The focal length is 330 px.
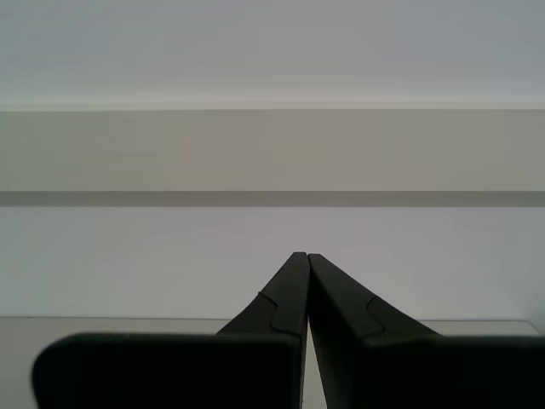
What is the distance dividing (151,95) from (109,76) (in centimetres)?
6.3

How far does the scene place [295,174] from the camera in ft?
1.602

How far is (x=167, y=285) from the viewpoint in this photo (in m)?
0.582

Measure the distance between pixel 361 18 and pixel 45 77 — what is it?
447 millimetres

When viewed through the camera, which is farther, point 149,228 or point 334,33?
point 149,228

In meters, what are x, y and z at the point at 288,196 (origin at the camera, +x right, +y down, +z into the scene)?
(0.016, -0.017, 0.520)

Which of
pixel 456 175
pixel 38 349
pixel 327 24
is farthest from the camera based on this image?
pixel 38 349

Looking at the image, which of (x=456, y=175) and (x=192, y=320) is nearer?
(x=456, y=175)

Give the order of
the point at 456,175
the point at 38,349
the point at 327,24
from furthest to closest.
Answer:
the point at 38,349, the point at 456,175, the point at 327,24

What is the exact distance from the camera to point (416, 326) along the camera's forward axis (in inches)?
2.35

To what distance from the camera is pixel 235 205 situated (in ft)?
1.735

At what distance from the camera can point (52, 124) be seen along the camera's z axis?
0.469 meters

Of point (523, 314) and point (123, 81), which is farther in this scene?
point (523, 314)

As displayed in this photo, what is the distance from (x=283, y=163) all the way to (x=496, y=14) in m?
0.339

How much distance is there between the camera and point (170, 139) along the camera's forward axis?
0.473 m

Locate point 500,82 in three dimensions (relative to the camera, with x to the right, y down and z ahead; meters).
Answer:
(0.308, -0.173, 0.451)

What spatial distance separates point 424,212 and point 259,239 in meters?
0.270

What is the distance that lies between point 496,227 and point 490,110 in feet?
0.645

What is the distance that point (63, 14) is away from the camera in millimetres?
436

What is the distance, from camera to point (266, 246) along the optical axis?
553 millimetres

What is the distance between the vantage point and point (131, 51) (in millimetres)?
449

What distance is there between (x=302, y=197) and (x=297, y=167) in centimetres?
5.7

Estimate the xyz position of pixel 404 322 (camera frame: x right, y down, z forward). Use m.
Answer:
(0.024, 0.022, 0.062)
